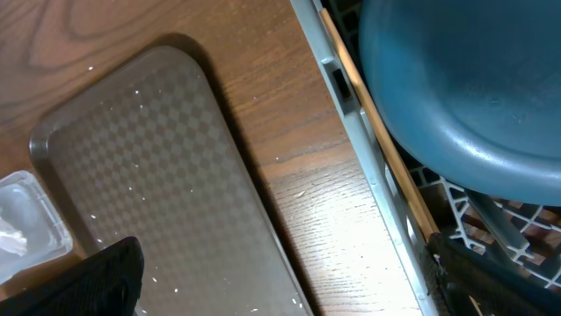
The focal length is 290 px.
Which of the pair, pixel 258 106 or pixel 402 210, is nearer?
pixel 402 210

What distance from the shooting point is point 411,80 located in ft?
0.476

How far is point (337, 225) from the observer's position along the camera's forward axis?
0.940 feet

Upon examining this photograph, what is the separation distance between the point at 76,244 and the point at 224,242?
0.259 m

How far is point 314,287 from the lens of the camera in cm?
31.8

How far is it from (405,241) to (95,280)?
15.0 cm

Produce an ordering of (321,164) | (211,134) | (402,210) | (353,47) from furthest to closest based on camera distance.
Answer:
(211,134) > (321,164) > (353,47) > (402,210)

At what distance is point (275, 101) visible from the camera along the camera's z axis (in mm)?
267

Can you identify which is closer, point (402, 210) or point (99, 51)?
point (402, 210)

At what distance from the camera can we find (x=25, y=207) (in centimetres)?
43.0

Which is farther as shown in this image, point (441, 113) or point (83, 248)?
point (83, 248)

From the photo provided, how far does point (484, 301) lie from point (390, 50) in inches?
4.67

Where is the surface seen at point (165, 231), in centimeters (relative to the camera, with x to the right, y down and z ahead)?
(-14.4, 9.2, 35.7)

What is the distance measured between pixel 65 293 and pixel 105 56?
12.67 inches

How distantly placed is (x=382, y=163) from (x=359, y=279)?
0.179m

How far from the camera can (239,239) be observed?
1.068 feet

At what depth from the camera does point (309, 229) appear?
29.7 cm

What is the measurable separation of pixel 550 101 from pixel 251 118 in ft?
0.704

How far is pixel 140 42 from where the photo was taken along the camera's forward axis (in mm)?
292

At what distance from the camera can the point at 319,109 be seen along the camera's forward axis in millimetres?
257

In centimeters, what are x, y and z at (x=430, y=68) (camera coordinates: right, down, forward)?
(7.3, -4.4, 13.9)

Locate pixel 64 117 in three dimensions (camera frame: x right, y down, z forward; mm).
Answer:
(-272, -51, 353)

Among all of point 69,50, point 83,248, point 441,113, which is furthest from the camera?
point 83,248
